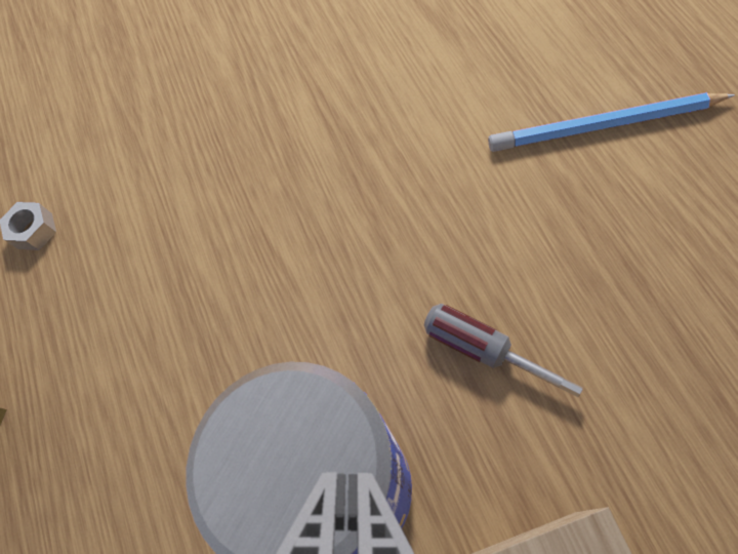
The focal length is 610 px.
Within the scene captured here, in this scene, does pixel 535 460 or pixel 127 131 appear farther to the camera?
pixel 127 131

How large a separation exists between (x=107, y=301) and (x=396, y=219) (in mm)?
175

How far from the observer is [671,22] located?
38.5 centimetres

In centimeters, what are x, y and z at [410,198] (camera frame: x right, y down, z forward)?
(2.4, -4.6, 35.9)

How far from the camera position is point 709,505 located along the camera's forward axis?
0.914 feet

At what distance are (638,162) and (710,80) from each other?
0.241 feet

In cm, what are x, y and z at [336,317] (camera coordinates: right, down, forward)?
(-1.8, 2.2, 33.6)

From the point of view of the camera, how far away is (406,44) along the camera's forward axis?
15.90 inches

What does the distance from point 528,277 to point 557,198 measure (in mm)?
52

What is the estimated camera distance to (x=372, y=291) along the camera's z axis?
0.339 m

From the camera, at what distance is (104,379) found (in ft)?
1.111

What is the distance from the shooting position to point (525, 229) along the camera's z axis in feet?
1.124

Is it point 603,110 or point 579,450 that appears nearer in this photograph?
point 579,450

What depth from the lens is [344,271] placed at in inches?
13.62

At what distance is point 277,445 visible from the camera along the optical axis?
0.191m

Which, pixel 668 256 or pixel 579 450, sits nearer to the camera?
pixel 579 450

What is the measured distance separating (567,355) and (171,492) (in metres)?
0.213

